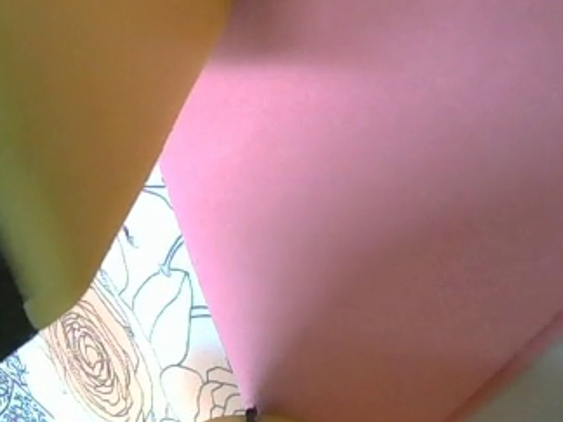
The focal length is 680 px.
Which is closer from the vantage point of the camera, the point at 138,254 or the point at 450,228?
the point at 450,228

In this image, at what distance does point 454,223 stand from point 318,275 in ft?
0.06

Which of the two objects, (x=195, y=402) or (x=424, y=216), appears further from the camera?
(x=195, y=402)

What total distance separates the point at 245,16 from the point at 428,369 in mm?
41

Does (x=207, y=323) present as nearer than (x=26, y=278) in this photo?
No

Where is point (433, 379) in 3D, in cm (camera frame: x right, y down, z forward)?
(1.5, 1.7, 7.1)

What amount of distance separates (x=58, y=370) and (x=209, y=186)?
75 millimetres

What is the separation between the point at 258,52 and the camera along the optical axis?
0.07 meters

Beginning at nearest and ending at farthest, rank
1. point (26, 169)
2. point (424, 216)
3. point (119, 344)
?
point (26, 169) → point (424, 216) → point (119, 344)

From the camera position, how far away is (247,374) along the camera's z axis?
9.2 cm

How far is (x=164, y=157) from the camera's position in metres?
0.09

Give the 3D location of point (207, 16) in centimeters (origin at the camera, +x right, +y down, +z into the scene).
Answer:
(-0.7, -1.8, 6.3)

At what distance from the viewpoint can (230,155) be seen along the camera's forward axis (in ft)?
0.26

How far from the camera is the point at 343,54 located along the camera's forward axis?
6.4cm

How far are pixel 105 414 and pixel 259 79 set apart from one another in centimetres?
8.5

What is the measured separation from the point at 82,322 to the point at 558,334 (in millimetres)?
87

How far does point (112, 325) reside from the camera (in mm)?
115

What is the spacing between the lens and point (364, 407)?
7.9 cm

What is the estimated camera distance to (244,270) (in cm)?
8.5

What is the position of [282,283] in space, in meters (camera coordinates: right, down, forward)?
(0.000, 0.009, 0.081)

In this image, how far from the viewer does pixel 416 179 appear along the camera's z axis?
6.4cm

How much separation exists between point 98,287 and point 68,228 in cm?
6.7

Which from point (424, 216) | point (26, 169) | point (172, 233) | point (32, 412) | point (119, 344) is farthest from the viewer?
point (32, 412)
